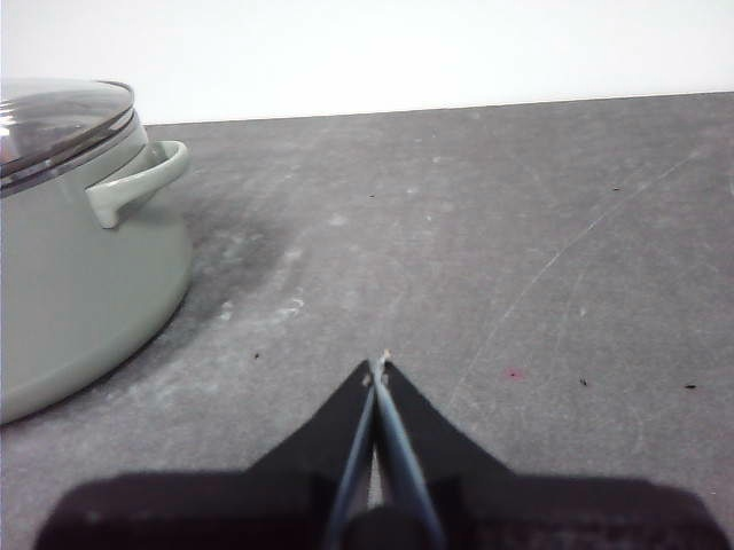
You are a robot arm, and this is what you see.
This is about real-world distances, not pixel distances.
distance between point column 16, row 363 and point column 553, row 32 - 67 cm
est. distance point column 189, row 62 to point column 86, row 146 - 57 cm
distance point column 584, row 105 to point column 523, row 141 - 14 cm
